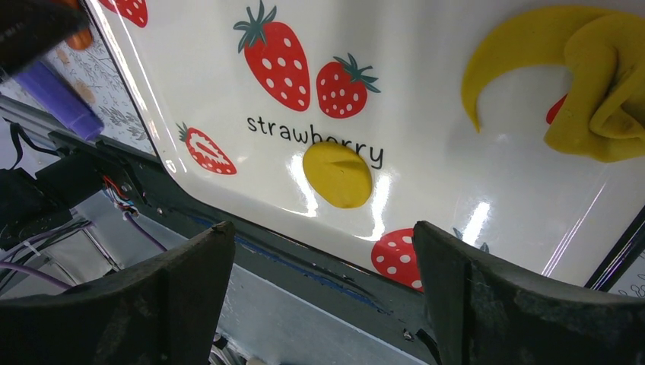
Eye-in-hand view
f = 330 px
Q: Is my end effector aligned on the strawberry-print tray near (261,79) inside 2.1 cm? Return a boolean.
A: false
